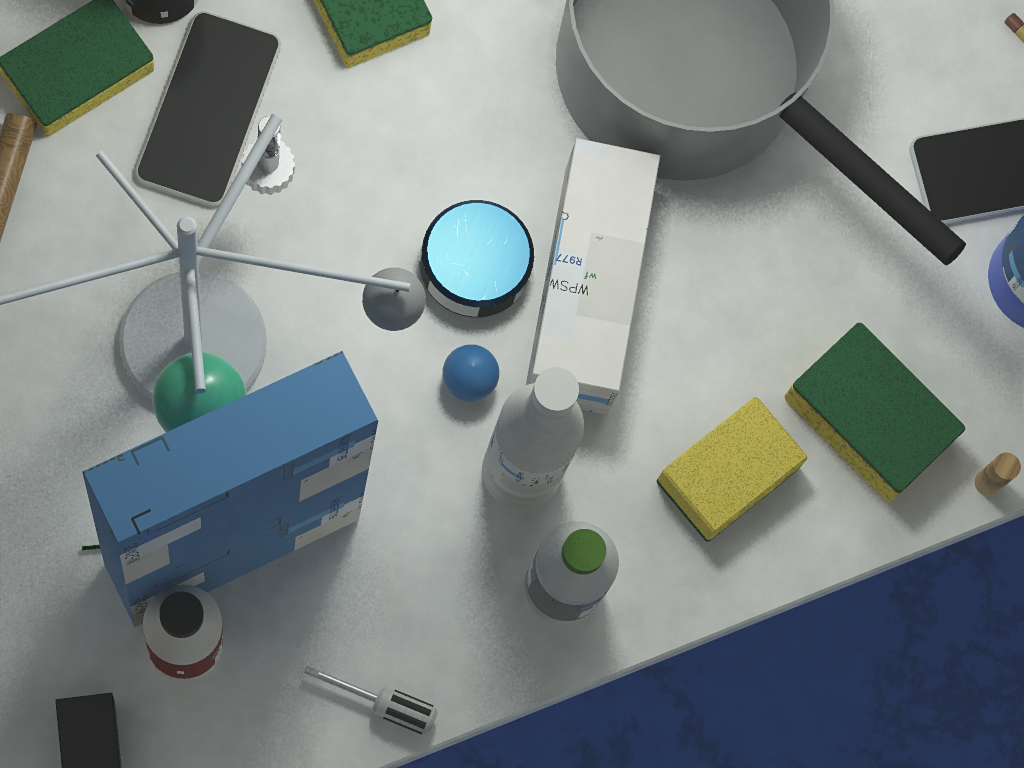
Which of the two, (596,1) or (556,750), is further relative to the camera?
(556,750)

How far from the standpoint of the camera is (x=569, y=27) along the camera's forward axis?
6.566ft

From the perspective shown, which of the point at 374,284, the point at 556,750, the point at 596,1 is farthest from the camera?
the point at 556,750

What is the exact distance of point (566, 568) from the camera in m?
1.879

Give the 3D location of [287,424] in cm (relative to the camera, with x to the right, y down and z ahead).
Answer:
(-14.2, 2.6, 170.4)

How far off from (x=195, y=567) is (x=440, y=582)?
209 mm

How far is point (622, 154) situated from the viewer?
79.25 inches

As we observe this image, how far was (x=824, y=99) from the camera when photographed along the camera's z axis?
6.943 feet

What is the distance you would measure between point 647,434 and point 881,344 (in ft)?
0.620

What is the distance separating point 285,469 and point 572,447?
24.6cm

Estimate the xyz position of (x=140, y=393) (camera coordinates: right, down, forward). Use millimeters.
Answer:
(-276, 7, 1999)

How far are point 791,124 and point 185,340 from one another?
477mm

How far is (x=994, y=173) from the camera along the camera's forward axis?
2.105 m

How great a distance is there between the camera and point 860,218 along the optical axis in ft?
6.864

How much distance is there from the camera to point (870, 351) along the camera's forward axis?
2.023 m

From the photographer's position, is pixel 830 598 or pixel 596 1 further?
pixel 830 598

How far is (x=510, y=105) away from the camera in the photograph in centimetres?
208.9
